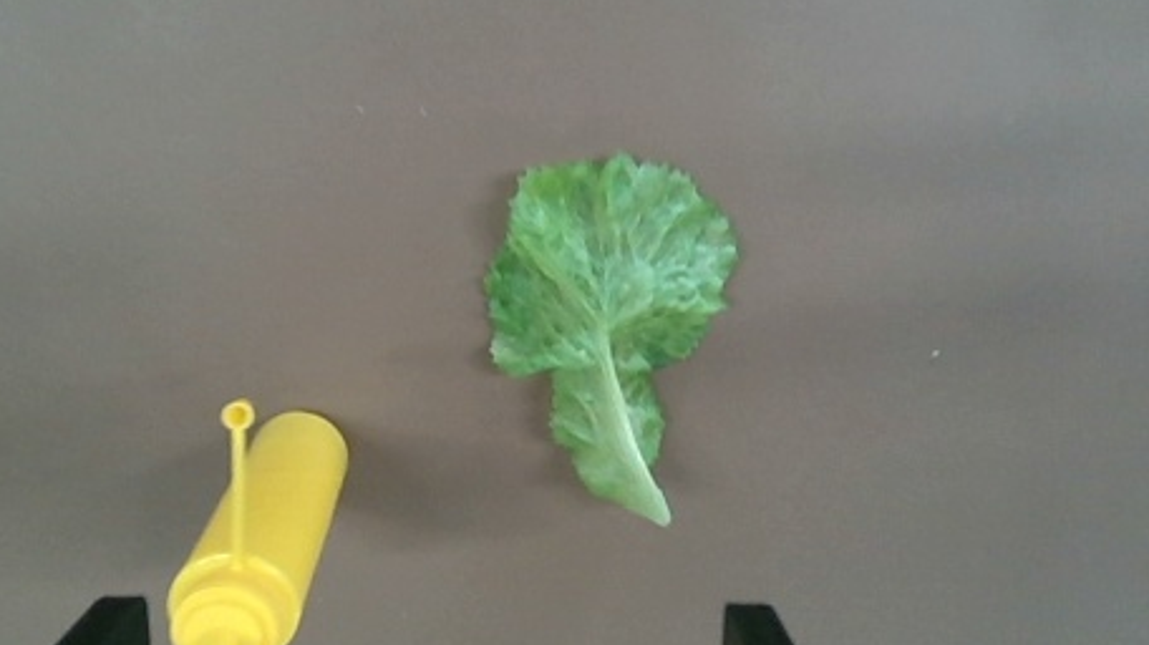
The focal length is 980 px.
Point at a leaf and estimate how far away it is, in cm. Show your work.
Pixel: (605, 296)
Opposite edges: (565, 449), (639, 161)
Apparent size = √((639 - 565)² + (449 - 161)²) = 297 px
Actual size ≈ 14.0 cm
Distance from the camera = focal length × actual size / apparent size = 980 × 14.0 / 297 = 46.2 cm
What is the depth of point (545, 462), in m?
0.492
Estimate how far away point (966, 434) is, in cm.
49.4
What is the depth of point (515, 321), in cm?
47.0
